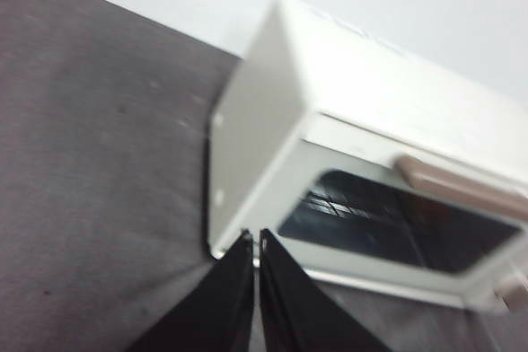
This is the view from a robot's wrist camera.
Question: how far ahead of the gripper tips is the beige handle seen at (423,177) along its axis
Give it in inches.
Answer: 5.4 inches

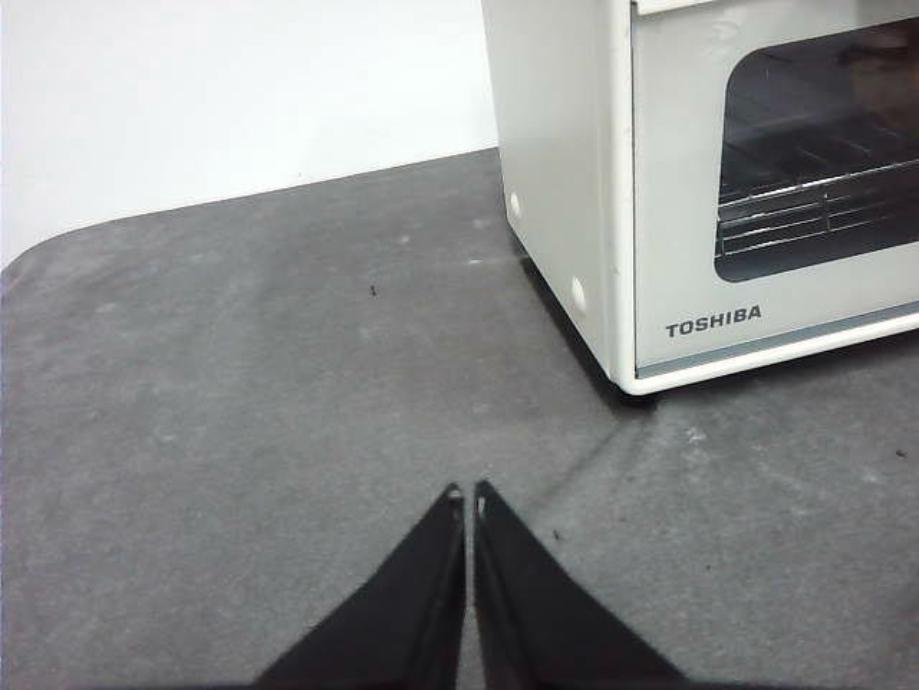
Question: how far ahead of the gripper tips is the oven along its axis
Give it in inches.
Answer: 5.0 inches

